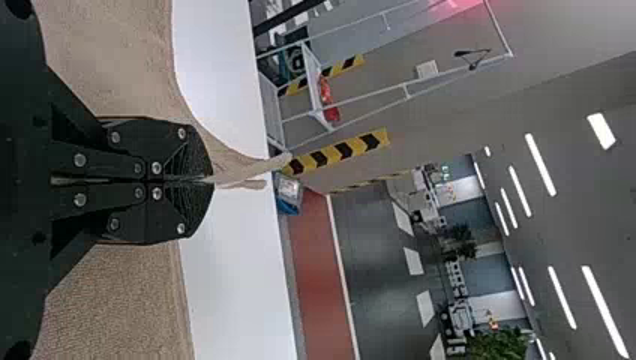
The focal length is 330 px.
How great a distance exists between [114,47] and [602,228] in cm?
532.3

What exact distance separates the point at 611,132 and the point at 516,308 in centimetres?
1055.6

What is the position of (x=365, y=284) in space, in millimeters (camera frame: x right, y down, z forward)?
(468, 1168, 3594)

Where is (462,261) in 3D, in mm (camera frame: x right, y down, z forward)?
(5411, 3219, 12548)

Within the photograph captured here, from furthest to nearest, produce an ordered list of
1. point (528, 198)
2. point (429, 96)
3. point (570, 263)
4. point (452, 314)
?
point (452, 314), point (528, 198), point (570, 263), point (429, 96)

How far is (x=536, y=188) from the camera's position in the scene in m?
6.34

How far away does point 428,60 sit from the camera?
2120 mm

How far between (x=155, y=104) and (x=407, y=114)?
194.4 centimetres

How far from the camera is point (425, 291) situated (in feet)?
22.94

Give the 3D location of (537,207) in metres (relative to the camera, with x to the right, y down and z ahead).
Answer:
(4.393, 0.596, 6.606)

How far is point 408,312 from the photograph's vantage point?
5061 millimetres

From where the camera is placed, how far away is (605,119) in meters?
3.20

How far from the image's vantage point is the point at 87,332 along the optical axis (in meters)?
0.21

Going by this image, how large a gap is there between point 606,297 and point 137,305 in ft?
20.24

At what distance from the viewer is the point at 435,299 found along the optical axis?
8.03 metres

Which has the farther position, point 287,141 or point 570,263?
point 570,263

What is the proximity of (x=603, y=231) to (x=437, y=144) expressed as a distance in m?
3.31

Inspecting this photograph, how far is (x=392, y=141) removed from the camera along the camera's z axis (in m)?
2.18

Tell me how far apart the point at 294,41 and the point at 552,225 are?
5970 mm

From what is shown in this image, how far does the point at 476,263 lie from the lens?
40.456 feet

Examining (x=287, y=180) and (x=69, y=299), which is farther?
(x=287, y=180)

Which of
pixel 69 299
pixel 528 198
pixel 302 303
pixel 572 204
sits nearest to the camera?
pixel 69 299
